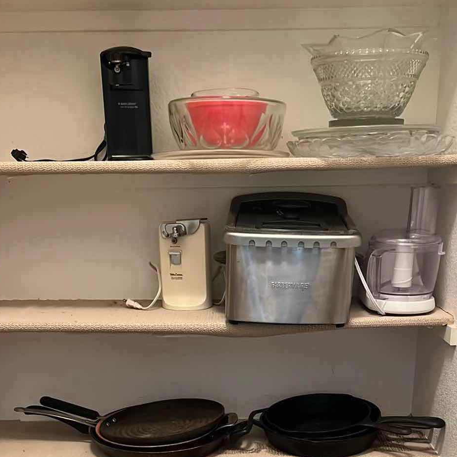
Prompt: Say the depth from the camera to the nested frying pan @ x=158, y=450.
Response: about 5.6 feet

